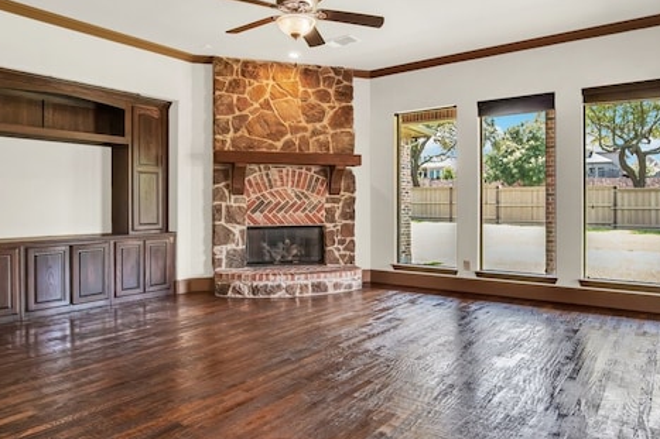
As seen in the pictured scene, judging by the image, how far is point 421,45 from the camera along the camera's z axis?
20.6 ft

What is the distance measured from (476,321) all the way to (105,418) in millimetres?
3529

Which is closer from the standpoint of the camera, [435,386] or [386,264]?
[435,386]

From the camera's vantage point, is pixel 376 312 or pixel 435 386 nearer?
pixel 435 386

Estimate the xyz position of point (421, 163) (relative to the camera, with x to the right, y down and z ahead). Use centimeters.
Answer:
(128, -79, 720)

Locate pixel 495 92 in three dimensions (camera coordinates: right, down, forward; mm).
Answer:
(2051, -1583, 6423)

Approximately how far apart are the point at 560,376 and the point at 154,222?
15.8 ft

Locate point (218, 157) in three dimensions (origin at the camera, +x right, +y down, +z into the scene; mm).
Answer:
(-1415, -790, 6471)

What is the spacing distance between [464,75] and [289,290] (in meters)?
3.55

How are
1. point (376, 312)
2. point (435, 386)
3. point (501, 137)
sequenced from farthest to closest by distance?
point (501, 137), point (376, 312), point (435, 386)

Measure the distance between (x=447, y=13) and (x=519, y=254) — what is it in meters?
3.01

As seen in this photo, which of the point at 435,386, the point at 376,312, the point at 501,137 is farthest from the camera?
the point at 501,137

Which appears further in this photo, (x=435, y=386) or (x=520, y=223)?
(x=520, y=223)

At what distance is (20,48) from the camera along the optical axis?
496 cm

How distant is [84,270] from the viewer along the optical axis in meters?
5.56

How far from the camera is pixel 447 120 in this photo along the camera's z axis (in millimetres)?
6893

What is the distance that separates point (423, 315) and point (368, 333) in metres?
0.97

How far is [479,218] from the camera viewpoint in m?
6.57

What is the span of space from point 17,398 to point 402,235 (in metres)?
5.27

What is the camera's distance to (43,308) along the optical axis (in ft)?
17.2

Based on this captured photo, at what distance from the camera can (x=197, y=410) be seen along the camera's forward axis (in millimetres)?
2908

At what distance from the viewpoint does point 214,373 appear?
3.52 meters

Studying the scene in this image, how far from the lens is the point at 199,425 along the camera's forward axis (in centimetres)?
271
